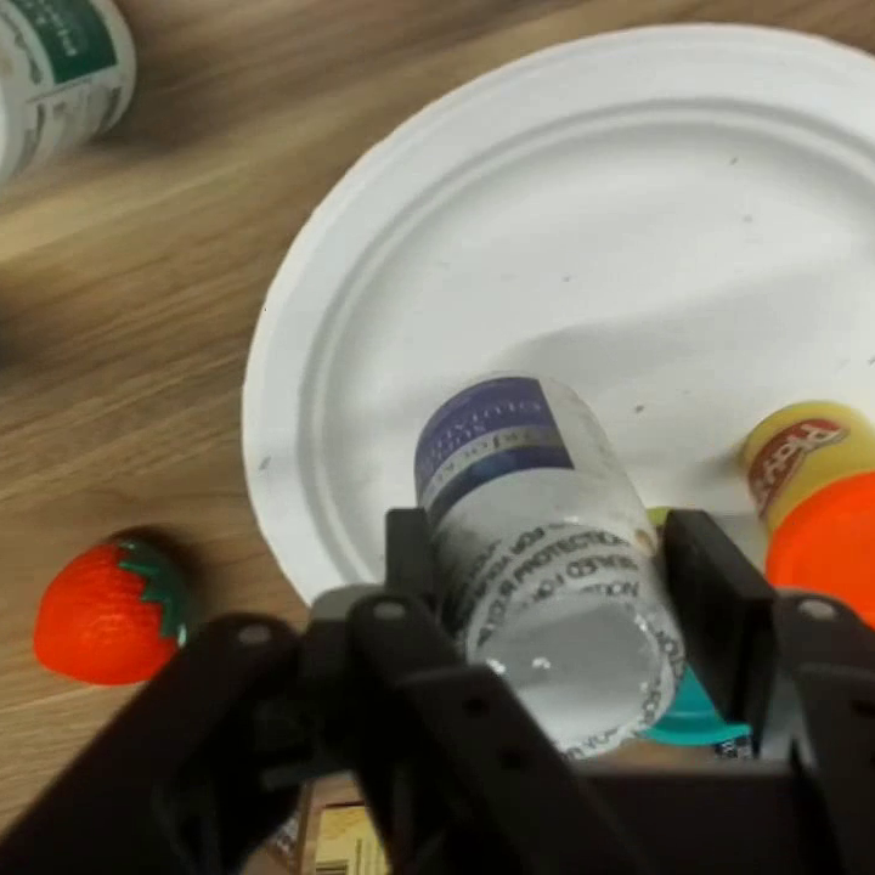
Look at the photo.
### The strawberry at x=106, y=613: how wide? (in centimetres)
About 4.4 centimetres

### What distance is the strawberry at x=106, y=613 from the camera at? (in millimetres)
About 264 millimetres

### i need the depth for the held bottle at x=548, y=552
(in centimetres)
About 14.5 centimetres

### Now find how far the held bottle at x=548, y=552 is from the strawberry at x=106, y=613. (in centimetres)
About 16.5 centimetres

